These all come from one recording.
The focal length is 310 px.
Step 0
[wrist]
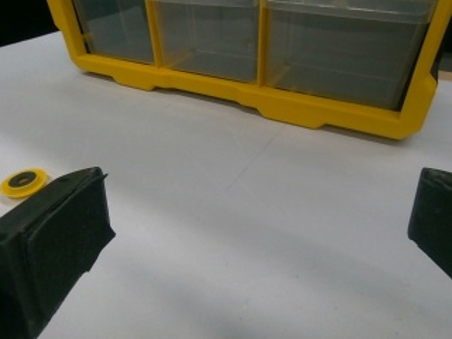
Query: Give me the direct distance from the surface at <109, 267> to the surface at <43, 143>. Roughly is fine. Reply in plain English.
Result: The vector from the surface at <109, 267> to the surface at <43, 143> has a length of 16 cm.
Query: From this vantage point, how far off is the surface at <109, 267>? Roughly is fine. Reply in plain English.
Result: From the viewpoint of this photo, the surface at <109, 267> is 16 cm away.
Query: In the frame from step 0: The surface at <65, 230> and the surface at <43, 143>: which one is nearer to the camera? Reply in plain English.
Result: The nearer to the camera, of the surface at <65, 230> and the surface at <43, 143>, is the surface at <65, 230>.
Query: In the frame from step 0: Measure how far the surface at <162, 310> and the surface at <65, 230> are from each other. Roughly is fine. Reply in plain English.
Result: In the real scene, the surface at <162, 310> and the surface at <65, 230> are separated by 9 cm, point to point.
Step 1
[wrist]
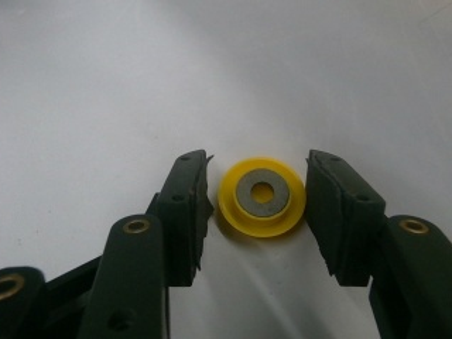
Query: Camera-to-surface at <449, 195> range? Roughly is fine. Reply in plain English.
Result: The surface at <449, 195> appears at a camera distance of 11 cm.
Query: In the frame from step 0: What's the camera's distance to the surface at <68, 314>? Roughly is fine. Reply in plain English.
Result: Looking through the camera, the surface at <68, 314> is about 14 cm away.
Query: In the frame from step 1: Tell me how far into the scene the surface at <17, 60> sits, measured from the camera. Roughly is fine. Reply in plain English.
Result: The surface at <17, 60> lies at roughly 15 cm from the camera.
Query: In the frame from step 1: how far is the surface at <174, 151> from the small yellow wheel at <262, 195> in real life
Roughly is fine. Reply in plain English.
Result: The estimated distance from the surface at <174, 151> to the small yellow wheel at <262, 195> is 4 cm.
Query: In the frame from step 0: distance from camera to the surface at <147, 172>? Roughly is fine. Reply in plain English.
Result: From the lens, the surface at <147, 172> is about 23 cm away.
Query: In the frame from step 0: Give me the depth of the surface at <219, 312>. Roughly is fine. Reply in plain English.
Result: The photo places the surface at <219, 312> at a depth of 14 cm.
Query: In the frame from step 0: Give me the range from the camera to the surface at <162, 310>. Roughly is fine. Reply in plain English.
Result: From the lens, the surface at <162, 310> is about 14 cm away.
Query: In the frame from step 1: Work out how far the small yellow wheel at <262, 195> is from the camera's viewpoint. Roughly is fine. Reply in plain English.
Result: The range from the camera to the small yellow wheel at <262, 195> is 10 cm.
